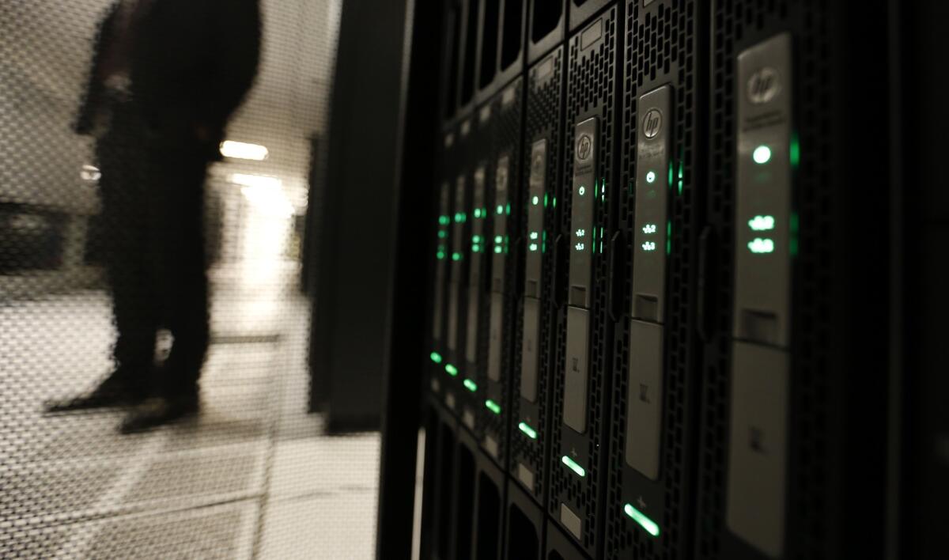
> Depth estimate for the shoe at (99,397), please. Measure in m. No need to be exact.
The shoe at (99,397) sits 1.60 m from the camera.
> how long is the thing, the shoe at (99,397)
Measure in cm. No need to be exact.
Based on the photo, the length of the shoe at (99,397) is estimated at 27 cm.
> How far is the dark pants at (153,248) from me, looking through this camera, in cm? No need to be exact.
Relative to the camera, the dark pants at (153,248) sits at a depth of 167 cm.
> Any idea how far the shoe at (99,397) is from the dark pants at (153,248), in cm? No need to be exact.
From the shoe at (99,397) to the dark pants at (153,248) it is 42 cm.
